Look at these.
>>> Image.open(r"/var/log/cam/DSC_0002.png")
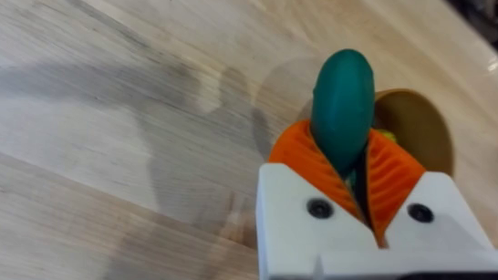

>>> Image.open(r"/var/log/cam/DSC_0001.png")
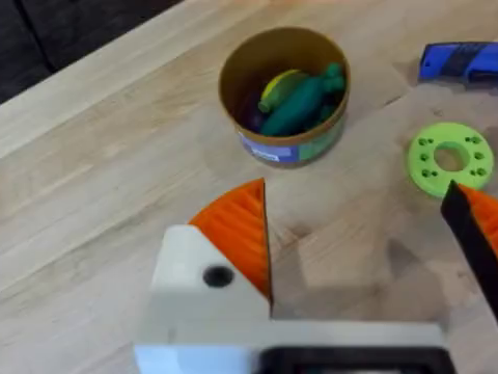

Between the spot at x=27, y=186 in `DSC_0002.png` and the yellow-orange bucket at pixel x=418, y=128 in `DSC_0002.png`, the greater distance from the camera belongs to the yellow-orange bucket at pixel x=418, y=128 in `DSC_0002.png`.
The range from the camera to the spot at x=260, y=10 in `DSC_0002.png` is 32.5 cm.
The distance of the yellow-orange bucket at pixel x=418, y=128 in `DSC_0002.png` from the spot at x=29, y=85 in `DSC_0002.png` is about 36.7 cm.
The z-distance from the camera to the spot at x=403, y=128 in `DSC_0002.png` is 37.5 cm.
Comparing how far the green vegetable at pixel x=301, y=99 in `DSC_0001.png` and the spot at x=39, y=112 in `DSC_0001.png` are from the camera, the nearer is the green vegetable at pixel x=301, y=99 in `DSC_0001.png`.
